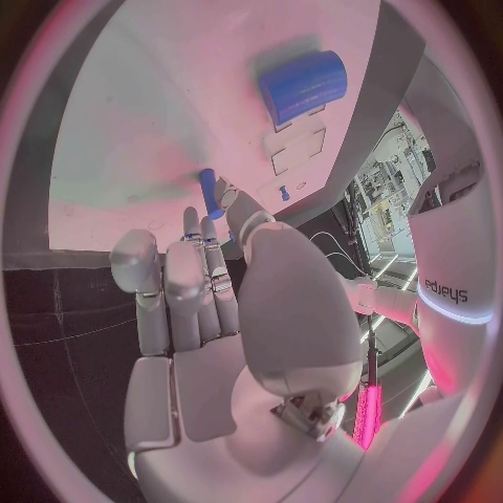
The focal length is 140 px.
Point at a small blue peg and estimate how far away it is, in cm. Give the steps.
Pixel: (210, 193)
Endpoints: (205, 169), (217, 219)
Size in pixels = sqrt((217 - 205)^2 + (219 - 169)^2) = 51 px
Actual size: about 5.0 cm
Depth = focal length * actual size / size in pixels = 140 * 5.0 / 51 = 13.7 cm
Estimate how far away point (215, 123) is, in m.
0.099
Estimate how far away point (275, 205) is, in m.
0.315
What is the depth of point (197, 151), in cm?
11.8
